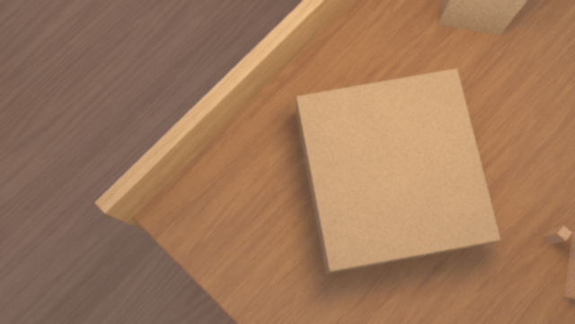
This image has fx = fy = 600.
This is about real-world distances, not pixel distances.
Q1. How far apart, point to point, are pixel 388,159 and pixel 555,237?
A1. 26 centimetres.

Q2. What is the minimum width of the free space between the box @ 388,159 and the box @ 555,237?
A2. 9 centimetres.

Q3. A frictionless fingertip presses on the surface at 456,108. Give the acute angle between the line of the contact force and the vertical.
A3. 0°.

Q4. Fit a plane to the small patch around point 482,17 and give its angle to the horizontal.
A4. 90°.

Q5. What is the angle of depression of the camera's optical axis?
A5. 78°.

